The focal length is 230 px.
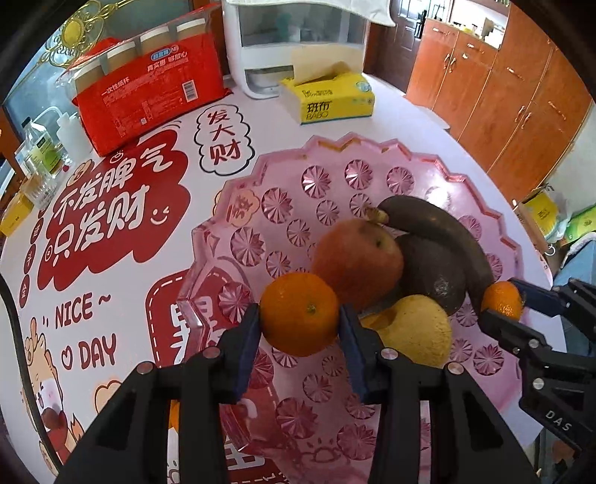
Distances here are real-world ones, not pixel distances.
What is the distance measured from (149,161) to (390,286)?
0.359 meters

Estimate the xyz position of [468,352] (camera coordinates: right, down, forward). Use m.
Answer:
(0.143, 0.083, 0.136)

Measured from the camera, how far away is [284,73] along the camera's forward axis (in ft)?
0.993

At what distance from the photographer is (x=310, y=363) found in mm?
150

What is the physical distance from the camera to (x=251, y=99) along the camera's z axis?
35.8 centimetres

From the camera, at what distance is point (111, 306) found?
0.179 meters

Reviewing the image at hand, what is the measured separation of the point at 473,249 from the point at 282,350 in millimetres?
169

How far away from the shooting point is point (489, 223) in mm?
160

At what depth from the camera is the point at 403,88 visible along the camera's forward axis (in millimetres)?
1943

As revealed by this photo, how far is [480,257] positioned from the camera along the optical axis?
0.146m

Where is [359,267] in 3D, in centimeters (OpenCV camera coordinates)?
(4.0, 1.0, 14.3)

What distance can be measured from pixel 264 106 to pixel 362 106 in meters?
0.169

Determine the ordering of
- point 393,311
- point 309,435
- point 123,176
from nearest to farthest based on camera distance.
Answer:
point 309,435 → point 393,311 → point 123,176

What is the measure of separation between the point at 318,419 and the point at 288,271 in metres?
0.113

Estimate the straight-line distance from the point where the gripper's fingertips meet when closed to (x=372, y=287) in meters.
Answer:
0.052

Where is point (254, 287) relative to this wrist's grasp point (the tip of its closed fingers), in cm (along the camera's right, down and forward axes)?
(-2.9, -1.0, 2.9)

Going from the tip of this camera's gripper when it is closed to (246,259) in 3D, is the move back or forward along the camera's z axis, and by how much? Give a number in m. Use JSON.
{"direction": "forward", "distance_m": 0.029}

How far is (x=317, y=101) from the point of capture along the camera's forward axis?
0.276m

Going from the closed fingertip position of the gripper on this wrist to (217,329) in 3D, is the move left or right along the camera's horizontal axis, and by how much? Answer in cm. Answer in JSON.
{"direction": "left", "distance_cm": 4.6}

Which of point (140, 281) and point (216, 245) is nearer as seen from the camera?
point (216, 245)

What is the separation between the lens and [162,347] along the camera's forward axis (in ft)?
0.544

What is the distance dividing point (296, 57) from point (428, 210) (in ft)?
0.936

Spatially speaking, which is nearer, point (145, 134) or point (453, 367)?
point (453, 367)

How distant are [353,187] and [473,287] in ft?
0.459

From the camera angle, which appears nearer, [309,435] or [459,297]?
[309,435]

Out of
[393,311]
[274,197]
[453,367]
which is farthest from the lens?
[274,197]

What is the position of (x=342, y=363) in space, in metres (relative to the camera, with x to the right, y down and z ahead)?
(0.035, 0.085, 0.158)
